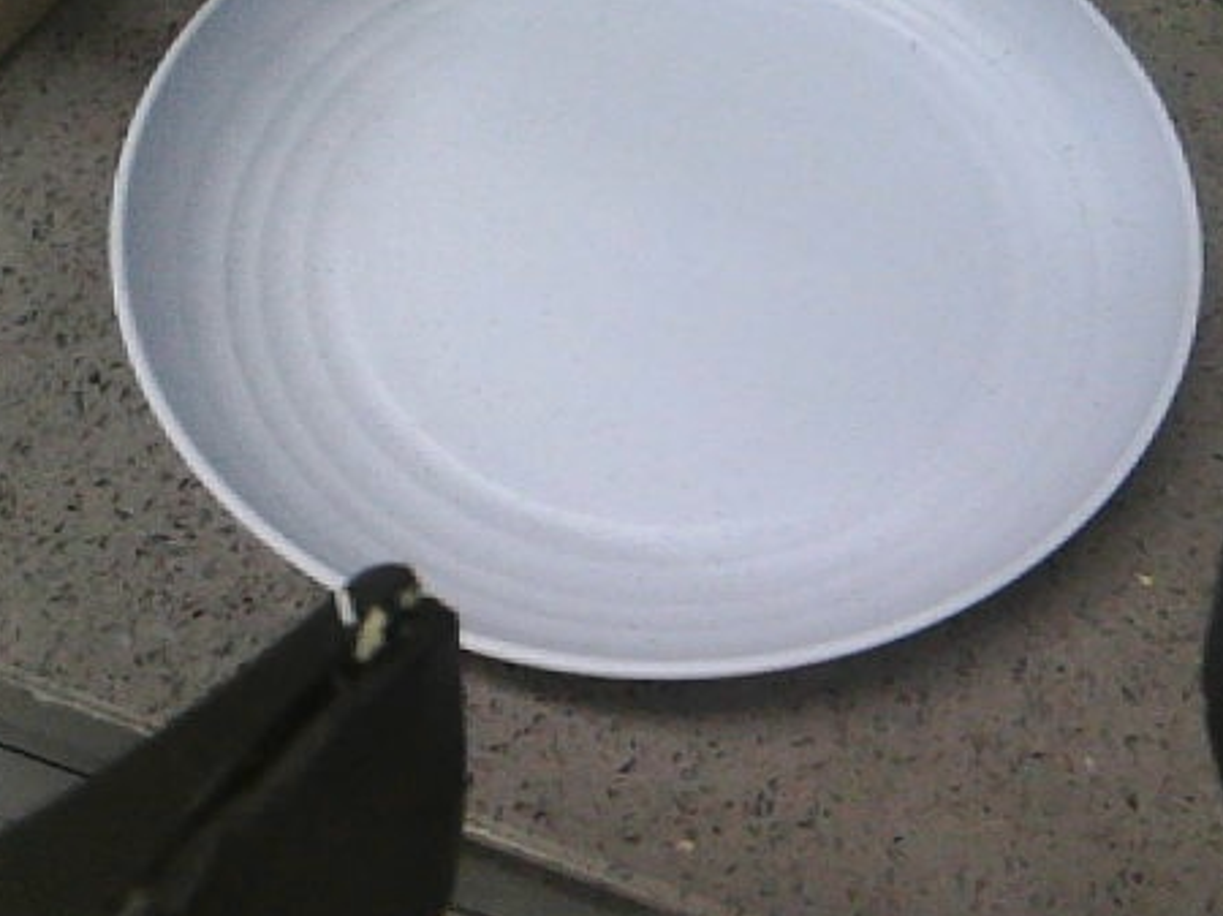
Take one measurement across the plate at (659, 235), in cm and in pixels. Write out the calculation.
Physical span ≈ 22.2 cm
Opposite edges: (110, 254), (1202, 254)
Span in pixels = 1202 - 110 = 1092 px
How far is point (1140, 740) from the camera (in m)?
0.255
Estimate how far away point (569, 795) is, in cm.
24.1
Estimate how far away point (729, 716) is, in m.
0.251
